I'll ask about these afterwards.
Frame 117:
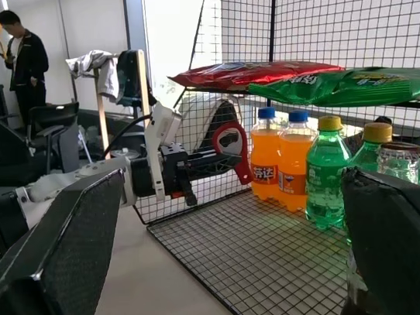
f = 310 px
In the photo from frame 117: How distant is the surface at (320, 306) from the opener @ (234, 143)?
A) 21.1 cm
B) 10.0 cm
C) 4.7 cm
A) 21.1 cm
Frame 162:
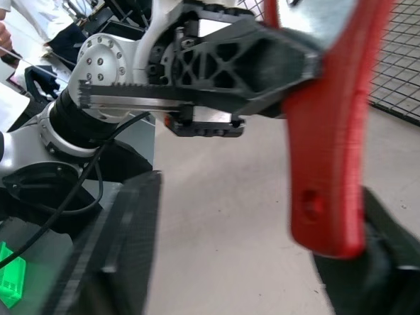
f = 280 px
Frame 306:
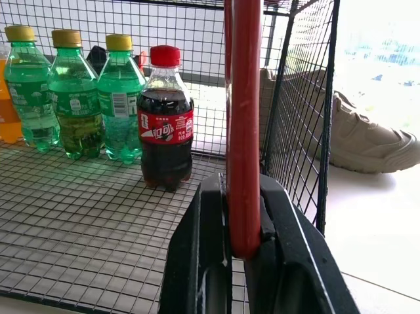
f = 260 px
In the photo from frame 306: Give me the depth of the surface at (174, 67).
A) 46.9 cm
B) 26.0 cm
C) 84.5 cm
B) 26.0 cm
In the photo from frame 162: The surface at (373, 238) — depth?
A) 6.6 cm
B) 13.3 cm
A) 6.6 cm
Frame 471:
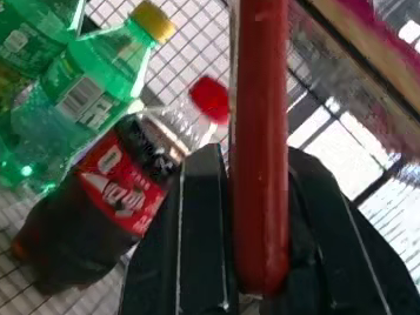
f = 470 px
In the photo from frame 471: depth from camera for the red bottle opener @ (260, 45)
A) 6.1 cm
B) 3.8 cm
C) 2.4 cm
A) 6.1 cm
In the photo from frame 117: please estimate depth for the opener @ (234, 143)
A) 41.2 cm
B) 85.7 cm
A) 41.2 cm
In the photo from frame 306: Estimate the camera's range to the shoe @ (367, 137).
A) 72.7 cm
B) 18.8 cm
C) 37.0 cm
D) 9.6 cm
C) 37.0 cm
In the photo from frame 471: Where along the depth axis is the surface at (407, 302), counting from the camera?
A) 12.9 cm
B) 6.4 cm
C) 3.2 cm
B) 6.4 cm
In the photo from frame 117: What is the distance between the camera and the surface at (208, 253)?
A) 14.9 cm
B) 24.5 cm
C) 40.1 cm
C) 40.1 cm
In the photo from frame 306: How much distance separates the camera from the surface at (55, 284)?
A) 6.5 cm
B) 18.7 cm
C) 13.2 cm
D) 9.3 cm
B) 18.7 cm
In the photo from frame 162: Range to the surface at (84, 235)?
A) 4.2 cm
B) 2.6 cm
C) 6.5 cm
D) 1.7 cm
C) 6.5 cm
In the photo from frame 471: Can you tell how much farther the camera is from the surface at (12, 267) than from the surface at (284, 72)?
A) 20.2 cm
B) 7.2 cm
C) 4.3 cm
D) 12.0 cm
A) 20.2 cm
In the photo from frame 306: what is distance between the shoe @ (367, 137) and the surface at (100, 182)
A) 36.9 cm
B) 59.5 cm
A) 36.9 cm
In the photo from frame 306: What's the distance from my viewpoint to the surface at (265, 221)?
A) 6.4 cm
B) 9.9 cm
A) 6.4 cm
